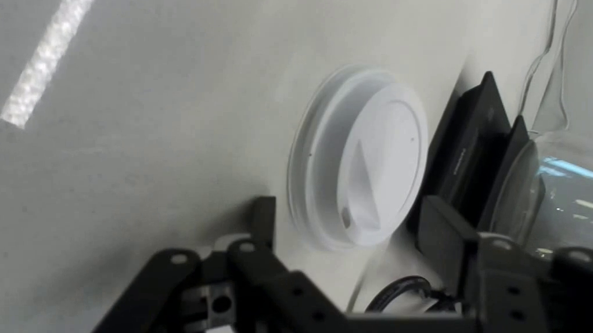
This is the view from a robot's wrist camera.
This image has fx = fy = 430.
The depth of the spot at (x=320, y=188) is 17.8 cm.
Of the two, the lid @ (x=385, y=156) and the spot at (x=176, y=160), the farther is the lid @ (x=385, y=156).
Taking depth into account, the spot at (x=143, y=103) and the lid @ (x=385, y=156) are 11.8 cm apart.
Between the spot at (x=143, y=103) and the spot at (x=396, y=127), the one closer to the camera is the spot at (x=143, y=103).
